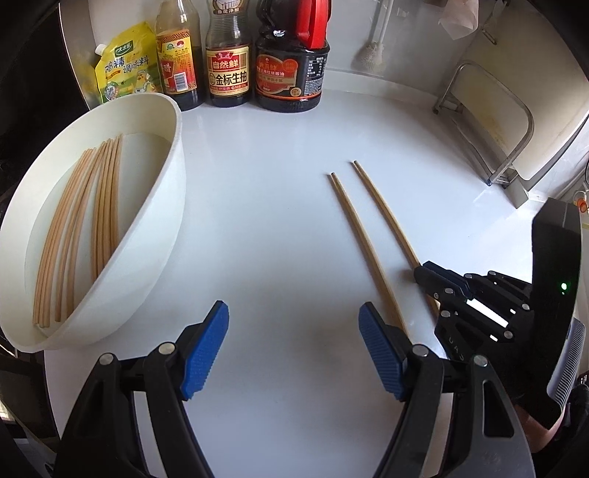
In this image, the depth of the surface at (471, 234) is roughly 224 mm.
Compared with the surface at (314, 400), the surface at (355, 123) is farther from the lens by 148 mm.
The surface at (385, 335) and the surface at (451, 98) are 539 mm apart.
